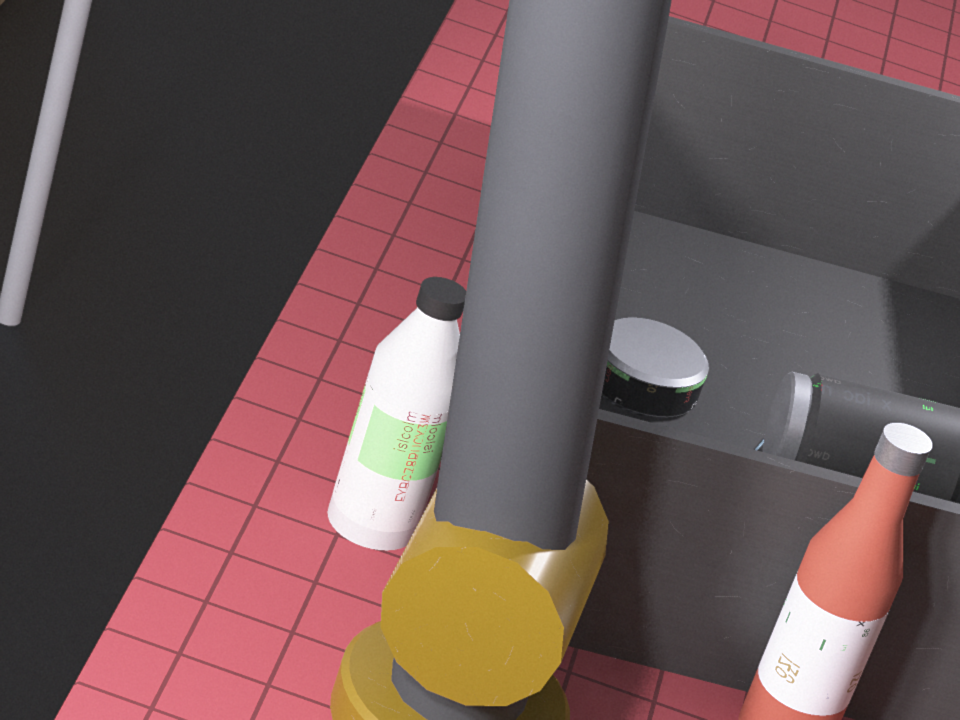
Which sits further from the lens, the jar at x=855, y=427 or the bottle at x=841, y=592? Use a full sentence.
Of the bottle at x=841, y=592 and the jar at x=855, y=427, the one farther from the camera is the jar.
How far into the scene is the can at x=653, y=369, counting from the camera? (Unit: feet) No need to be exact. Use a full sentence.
The z-distance from the camera to the can at x=653, y=369 is 7 ft.
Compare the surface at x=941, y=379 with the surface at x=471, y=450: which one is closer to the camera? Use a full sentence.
Weighing the surface at x=941, y=379 against the surface at x=471, y=450 for camera distance, the nearer is the surface at x=471, y=450.
